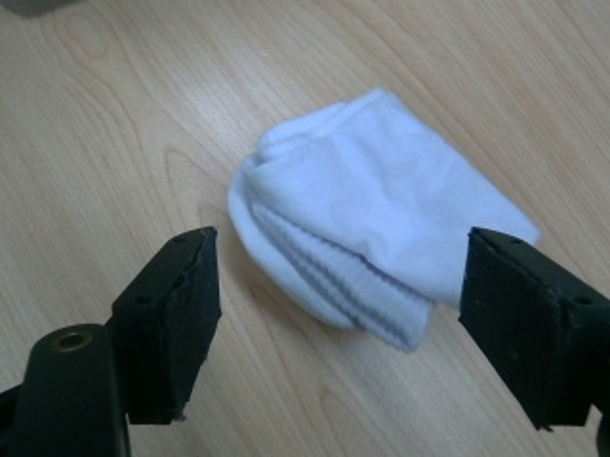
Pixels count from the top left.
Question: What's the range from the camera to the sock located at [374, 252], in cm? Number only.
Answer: 14

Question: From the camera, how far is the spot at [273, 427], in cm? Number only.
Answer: 16

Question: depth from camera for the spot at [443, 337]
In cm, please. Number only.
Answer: 17

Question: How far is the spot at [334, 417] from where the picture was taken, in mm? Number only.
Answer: 160

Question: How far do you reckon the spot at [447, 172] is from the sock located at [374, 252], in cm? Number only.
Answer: 5

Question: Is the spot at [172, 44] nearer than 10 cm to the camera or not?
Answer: no

